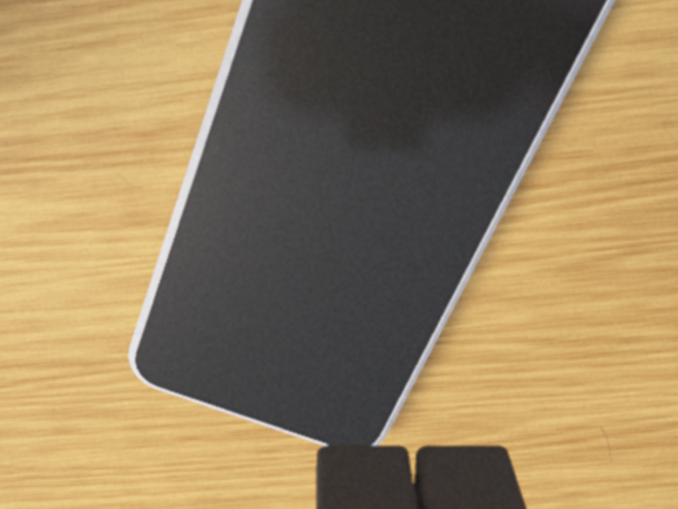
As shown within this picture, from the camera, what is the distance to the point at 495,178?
17.0 cm

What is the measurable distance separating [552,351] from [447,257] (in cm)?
4.3

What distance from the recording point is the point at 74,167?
0.594ft

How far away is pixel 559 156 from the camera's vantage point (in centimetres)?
17.6

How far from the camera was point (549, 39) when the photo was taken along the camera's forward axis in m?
0.157

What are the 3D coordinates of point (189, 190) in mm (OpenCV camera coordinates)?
(-34, -15, 174)

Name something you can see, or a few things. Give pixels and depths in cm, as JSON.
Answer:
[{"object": "phone", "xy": [367, 147], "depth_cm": 16.8}]

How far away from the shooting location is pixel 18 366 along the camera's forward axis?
20.6 cm

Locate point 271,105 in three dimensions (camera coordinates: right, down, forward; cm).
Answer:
(-1.4, -3.2, 16.4)

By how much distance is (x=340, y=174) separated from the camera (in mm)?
171

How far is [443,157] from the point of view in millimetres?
168

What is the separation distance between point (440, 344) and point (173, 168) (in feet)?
0.263

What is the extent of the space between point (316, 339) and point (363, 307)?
15mm

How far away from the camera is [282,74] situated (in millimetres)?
162

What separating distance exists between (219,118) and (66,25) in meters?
0.040
